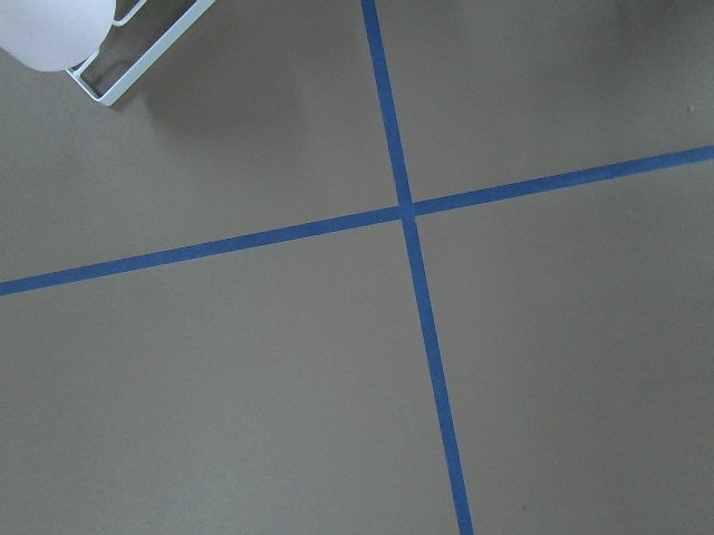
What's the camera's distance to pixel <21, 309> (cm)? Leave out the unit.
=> 40.0
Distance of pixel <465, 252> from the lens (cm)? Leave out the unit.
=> 37.4
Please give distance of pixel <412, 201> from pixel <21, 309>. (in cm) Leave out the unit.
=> 31.0
